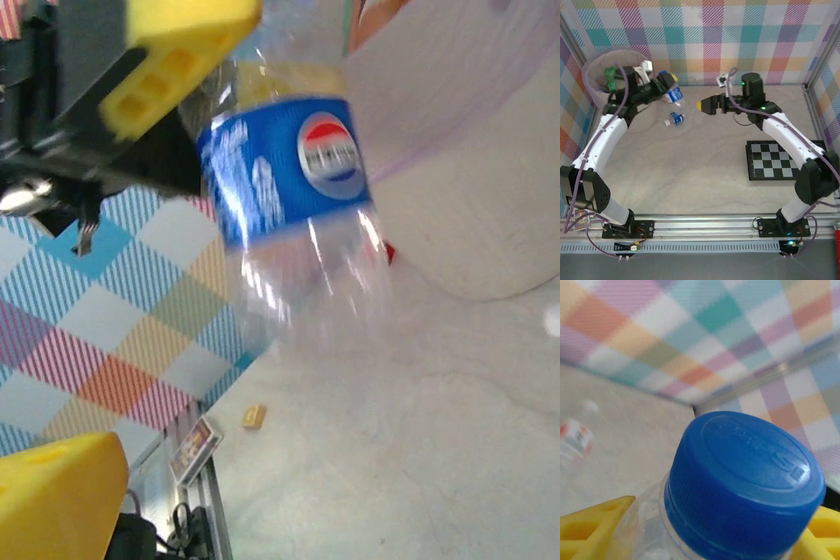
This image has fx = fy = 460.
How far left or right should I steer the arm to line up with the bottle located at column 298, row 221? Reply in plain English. Maybe 0.017 m to the left.
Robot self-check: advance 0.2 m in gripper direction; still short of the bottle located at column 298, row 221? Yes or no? No.
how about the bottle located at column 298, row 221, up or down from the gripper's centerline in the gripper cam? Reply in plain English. Up.
